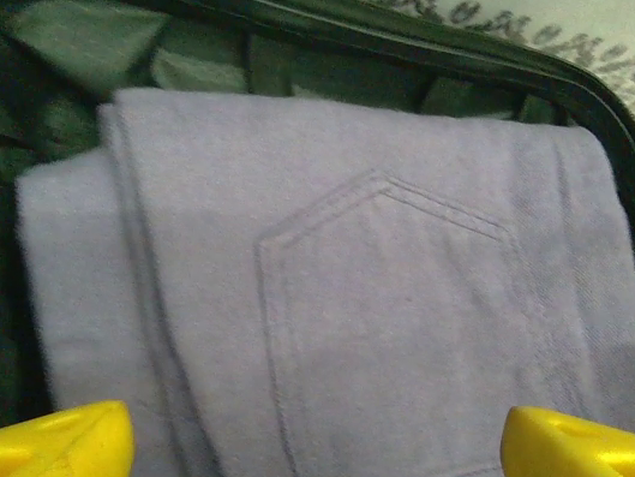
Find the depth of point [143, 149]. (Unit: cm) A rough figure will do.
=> 16 centimeters
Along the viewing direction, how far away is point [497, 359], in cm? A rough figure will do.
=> 20 centimeters
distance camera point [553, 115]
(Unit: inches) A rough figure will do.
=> 10 inches
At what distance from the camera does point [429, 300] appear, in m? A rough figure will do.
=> 0.19 meters
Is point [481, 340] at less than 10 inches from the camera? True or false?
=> True
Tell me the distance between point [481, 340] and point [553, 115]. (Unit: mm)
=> 144 millimeters
